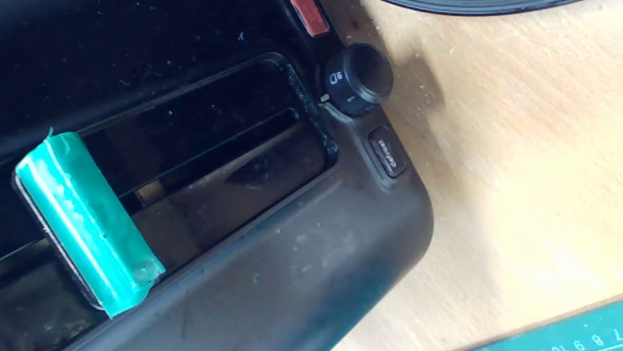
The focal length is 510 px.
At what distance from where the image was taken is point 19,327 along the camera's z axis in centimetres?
16.6

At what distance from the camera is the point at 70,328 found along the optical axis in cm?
17.3

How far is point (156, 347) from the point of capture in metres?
0.18

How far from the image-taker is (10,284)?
0.17m

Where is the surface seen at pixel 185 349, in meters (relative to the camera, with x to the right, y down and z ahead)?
(-0.047, 0.065, 0.189)

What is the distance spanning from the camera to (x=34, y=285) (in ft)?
0.56

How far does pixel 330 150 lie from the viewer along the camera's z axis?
258mm

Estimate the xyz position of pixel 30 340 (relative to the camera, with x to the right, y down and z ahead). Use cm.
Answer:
(-9.1, 5.4, 16.6)

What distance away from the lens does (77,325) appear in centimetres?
17.4

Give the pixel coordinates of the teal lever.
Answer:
(87,223)

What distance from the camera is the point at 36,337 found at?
0.17m
